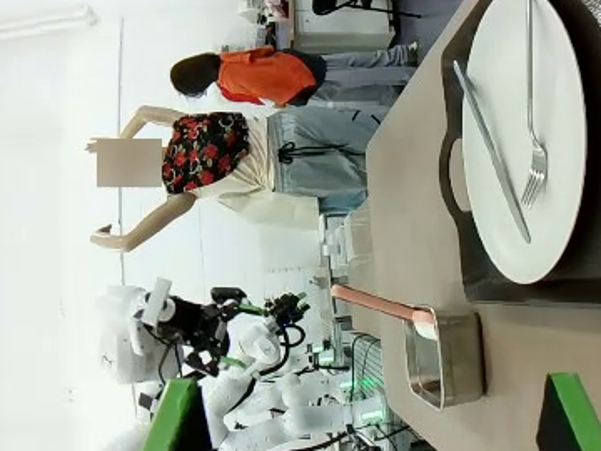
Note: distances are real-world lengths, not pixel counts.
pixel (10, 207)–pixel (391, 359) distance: 3.9m
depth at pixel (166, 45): 4.6m
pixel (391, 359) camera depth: 1.2m
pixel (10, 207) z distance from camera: 4.3m
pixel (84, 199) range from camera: 4.4m
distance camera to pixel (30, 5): 4.3m
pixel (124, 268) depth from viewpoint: 4.3m
